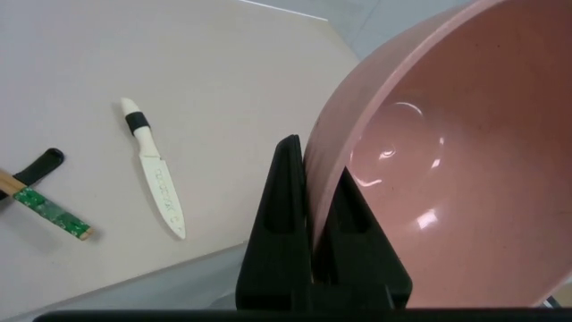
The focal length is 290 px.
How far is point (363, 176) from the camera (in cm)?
16.2
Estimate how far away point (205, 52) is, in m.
0.561
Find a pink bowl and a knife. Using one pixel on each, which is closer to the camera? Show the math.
Pink bowl: pixel (443, 124), depth ~ 15.9 cm
Knife: pixel (159, 182), depth ~ 33.9 cm
Compare the depths: 15.9 < 33.9
Answer: pink bowl
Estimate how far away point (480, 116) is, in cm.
15.1
